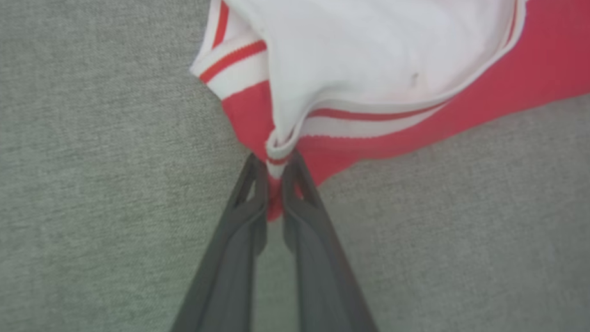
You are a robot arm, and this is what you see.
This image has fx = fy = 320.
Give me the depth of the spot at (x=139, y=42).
About 0.123 m.

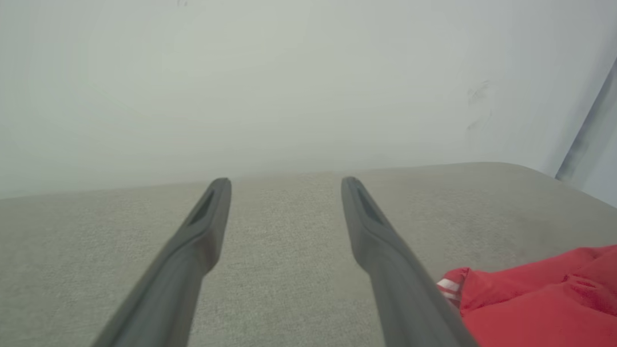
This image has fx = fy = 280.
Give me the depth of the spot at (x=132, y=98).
About 0.501 m.

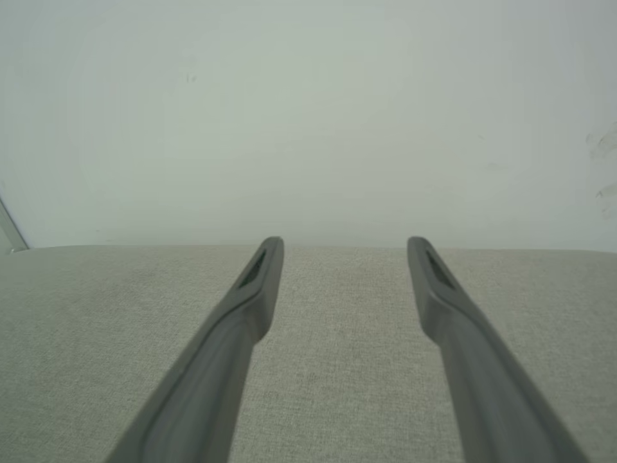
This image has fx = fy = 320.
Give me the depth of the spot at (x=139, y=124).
About 0.669 m.

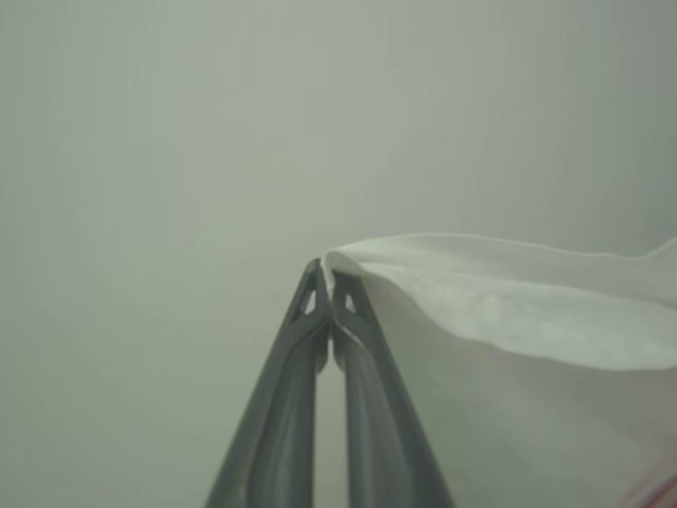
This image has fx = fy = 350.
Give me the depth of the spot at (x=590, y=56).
About 0.402 m.

